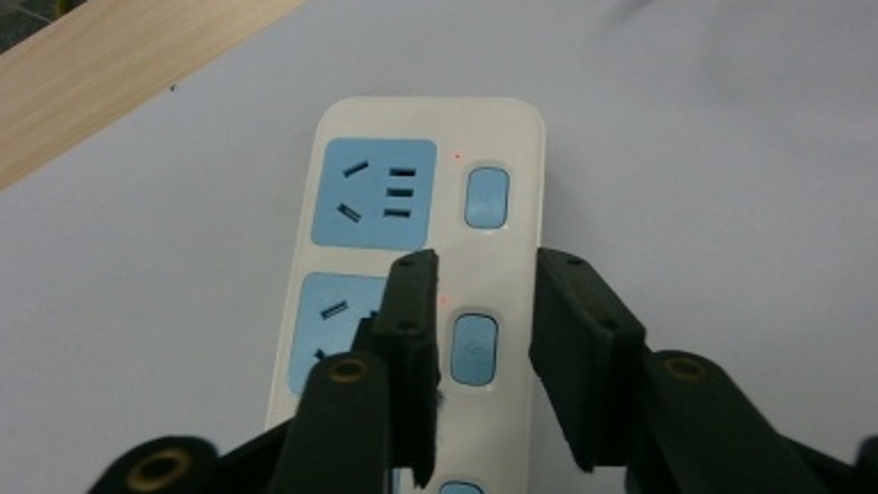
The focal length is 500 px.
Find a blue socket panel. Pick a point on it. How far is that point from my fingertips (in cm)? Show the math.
Where the fingertips would meet: at (488, 289), depth ≈ 11.4 cm
Blue socket panel: at (371, 193), depth ≈ 14.6 cm
Ahead = object depth − fingertip depth = 14.6 − 11.4 = 3.2 cm
Right of the fingertips ≈ -3.1 cm
Down from the fingertips ≈ -2.6 cm
Total distance = √(ahead² + right² + down²) = √(3.2² + (-3.1)² + (-2.6)²) = 5.2 cm
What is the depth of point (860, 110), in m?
0.162
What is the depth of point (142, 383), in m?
0.174
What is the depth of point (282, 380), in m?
0.136
